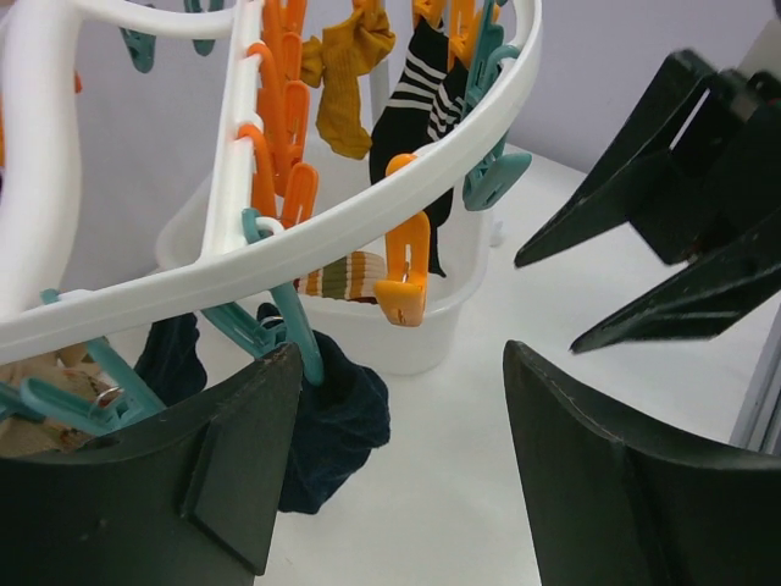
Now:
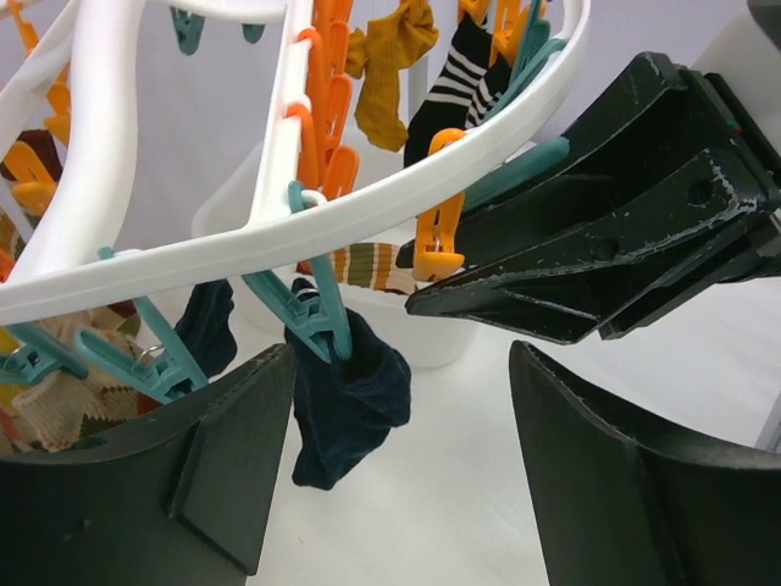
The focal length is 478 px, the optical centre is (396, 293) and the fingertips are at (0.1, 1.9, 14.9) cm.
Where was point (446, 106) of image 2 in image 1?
[407, 112]
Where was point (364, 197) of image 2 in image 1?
[321, 223]
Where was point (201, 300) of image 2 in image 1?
[162, 334]
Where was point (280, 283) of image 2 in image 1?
[243, 313]
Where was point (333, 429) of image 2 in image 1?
[314, 453]
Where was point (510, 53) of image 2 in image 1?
[467, 57]
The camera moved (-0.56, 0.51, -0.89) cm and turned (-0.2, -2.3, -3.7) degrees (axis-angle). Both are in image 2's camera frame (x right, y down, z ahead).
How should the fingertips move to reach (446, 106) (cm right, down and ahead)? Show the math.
In image 1: (407, 112)
Lens distortion: small
With the camera's turn undone = (407, 112) rotated by (0.2, 2.3, 3.7) degrees = (438, 111)
Parallax in x = 438 - 446 = -8 px, too small to triangulate
Depth ≈ 34.9 cm
Right of the camera = (x - centre x) * depth / focal length = (446 - 396) * 34.9 / 478 = 3.7 cm
Down from the camera = (y - centre y) * depth / focal length = (106 - 293) * 34.9 / 478 = -13.7 cm
From the fingertips = (right, down, depth) - fingertips = (3.7, -13.7, 34.9) - (0.1, 1.9, 14.9) = (3.6, -15.6, 20.0) cm
Between the fingers? no
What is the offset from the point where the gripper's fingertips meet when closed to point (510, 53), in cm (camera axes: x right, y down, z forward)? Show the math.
In image 1: (467, 57)
Lens distortion: small
With the camera's turn undone = (467, 57) rotated by (0.2, 2.3, 3.7) degrees = (502, 59)
Parallax in x = 502 - 510 = -8 px, too small to triangulate
Depth ≈ 26.8 cm
Right of the camera ≈ 6.5 cm
Down from the camera ≈ -13.6 cm
From the fingertips = (right, down, depth) - fingertips = (6.5, -13.6, 26.8) - (0.1, 1.9, 14.9) = (6.4, -15.5, 11.9) cm
Between the fingers? no
